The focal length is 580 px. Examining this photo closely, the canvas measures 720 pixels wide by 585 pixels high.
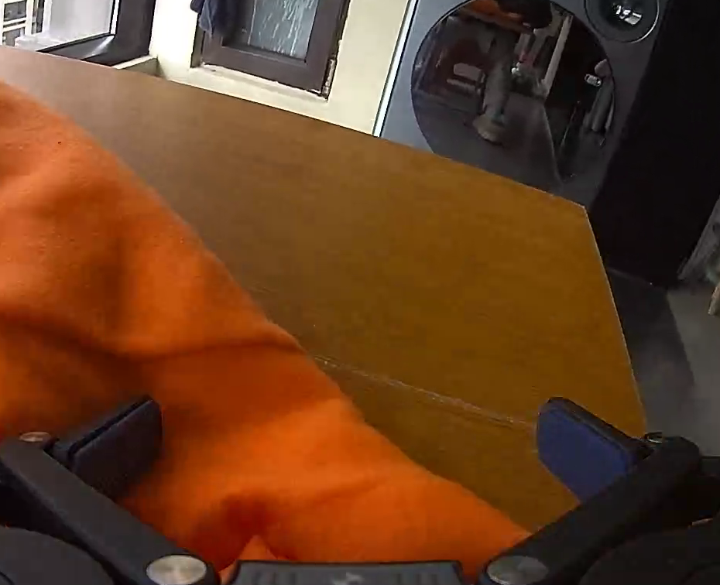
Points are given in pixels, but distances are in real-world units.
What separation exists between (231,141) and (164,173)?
0.248ft

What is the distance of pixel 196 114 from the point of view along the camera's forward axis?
0.41 m

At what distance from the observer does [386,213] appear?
0.34m

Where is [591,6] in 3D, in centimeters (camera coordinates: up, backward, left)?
(70.0, -122.5, -57.9)

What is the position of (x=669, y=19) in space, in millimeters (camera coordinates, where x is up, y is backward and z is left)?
(681, -1198, -791)

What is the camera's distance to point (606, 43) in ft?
4.15

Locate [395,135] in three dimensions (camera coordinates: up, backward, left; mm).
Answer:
(423, -1527, -96)

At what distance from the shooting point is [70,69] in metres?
0.44

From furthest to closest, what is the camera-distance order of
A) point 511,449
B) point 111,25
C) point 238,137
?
point 111,25 > point 238,137 > point 511,449

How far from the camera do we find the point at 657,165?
1.40 meters

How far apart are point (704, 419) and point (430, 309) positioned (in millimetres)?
1208

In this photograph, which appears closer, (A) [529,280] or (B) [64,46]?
(A) [529,280]

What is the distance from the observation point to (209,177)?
0.33 meters

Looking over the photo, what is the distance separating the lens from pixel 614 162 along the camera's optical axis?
1419mm

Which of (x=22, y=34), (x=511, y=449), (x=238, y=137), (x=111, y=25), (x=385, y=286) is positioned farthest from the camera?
(x=111, y=25)

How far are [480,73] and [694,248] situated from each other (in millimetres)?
832

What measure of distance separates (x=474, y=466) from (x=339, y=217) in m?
0.17

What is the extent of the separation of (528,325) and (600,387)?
0.161 ft

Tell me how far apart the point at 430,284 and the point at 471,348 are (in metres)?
0.05

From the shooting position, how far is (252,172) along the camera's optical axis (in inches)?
13.67

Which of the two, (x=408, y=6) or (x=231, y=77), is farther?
(x=231, y=77)

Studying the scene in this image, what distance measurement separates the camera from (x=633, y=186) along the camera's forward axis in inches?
56.79

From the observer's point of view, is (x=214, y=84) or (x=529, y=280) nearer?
(x=529, y=280)
